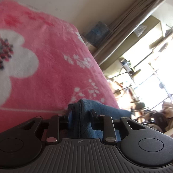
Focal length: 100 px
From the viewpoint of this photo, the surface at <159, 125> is 113.3 cm away.
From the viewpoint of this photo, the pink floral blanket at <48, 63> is 25.1 cm away.
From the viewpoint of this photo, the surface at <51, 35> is 37.2 cm away.
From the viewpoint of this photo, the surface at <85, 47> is 58.0 cm away.
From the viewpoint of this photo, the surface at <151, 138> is 5.2 cm away.
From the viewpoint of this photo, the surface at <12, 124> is 10.9 cm away.
